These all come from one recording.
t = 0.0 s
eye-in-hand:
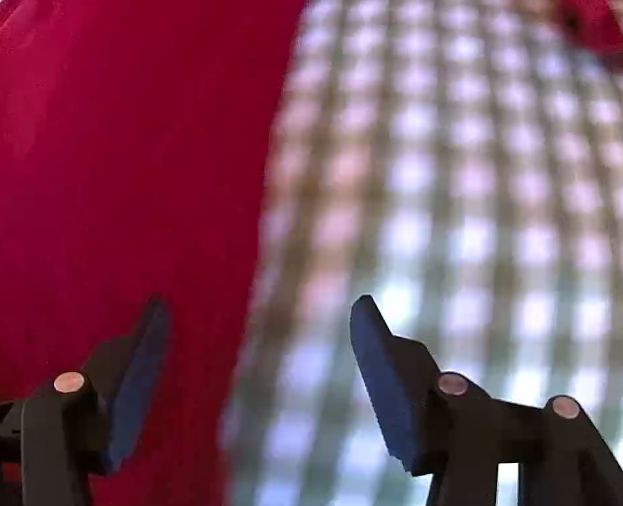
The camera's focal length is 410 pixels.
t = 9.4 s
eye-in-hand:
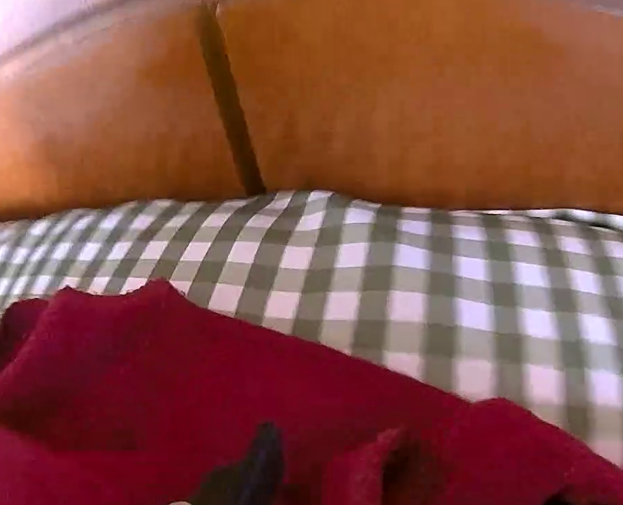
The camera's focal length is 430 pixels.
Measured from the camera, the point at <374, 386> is 149 millimeters away.
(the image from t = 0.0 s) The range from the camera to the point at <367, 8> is 248 millimeters.
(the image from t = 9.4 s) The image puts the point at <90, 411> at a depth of 153 millimeters.
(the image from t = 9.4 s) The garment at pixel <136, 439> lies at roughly 143 millimeters from the camera.
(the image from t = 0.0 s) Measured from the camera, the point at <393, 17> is 241 millimeters away.
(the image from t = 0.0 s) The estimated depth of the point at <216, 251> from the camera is 199 millimeters.
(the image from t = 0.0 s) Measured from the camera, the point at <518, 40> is 222 millimeters away.
